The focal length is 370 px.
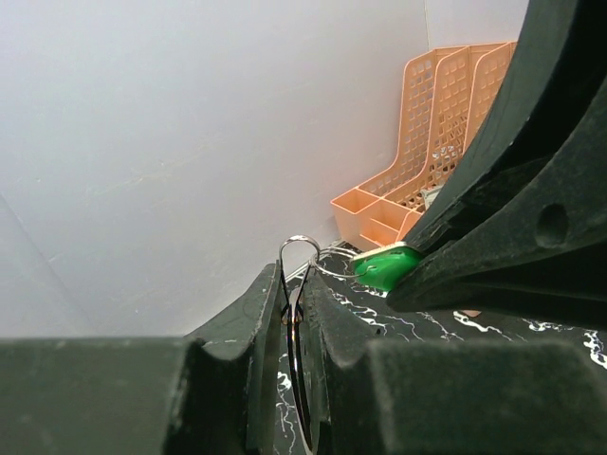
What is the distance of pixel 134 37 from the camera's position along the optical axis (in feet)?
1.656

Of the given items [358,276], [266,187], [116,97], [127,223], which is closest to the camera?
[358,276]

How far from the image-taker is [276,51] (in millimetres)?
606

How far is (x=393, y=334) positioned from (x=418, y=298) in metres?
0.432

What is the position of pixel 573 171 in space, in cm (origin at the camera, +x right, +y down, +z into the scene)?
(5.0, -1.1, 6.6)

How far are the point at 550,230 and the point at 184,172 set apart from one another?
1.889 feet

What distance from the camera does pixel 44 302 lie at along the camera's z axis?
54.0 centimetres

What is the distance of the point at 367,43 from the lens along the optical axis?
678mm

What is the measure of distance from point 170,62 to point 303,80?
22.5cm

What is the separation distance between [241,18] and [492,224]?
23.16 inches

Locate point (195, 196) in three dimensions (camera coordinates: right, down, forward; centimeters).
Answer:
(-16.6, -5.5, 61.4)

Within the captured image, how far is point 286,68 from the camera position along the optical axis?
0.623 m

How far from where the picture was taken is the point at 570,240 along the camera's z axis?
0.224ft

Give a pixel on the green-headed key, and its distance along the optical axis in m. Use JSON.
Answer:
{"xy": [386, 268], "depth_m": 0.123}

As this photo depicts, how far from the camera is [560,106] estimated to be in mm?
76

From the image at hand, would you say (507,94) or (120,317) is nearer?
(507,94)

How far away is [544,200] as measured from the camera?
7.4 cm

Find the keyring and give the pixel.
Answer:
(303, 244)

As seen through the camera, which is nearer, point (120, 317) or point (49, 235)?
point (49, 235)
